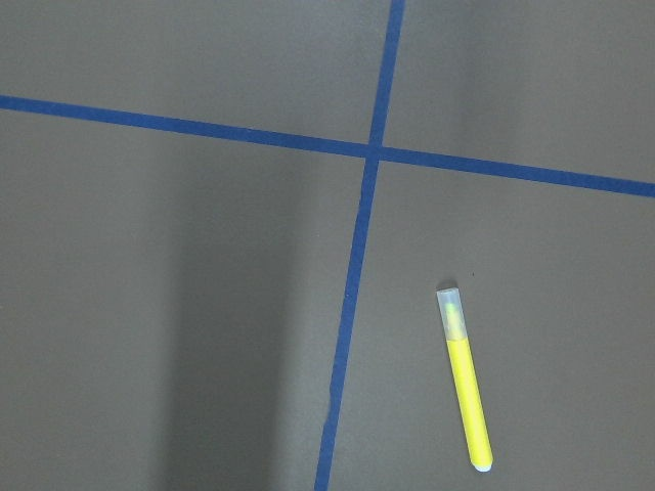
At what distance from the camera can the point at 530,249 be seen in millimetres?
343

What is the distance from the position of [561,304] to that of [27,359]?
40.5cm

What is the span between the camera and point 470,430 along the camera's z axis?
34.3 cm

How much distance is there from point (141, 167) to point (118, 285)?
91mm

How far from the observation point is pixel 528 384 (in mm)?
348

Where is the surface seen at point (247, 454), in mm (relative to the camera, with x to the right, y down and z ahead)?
(-61, 160, 358)

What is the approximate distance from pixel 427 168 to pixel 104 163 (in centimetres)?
24.0

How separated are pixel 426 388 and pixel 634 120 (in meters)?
0.245

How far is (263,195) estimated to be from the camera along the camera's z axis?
350mm

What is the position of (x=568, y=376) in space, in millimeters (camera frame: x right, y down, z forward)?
(177, 98, 346)

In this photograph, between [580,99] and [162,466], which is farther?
[162,466]

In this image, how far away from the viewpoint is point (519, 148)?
0.341 metres

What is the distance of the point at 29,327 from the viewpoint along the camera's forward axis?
1.185 feet

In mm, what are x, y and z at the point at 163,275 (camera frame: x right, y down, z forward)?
(-124, 24, 355)

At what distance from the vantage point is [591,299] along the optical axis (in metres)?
0.343

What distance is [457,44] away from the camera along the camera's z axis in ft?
1.113

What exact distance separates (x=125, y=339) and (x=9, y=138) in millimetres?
175

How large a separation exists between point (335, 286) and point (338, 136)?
111 millimetres

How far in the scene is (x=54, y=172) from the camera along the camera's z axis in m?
0.355
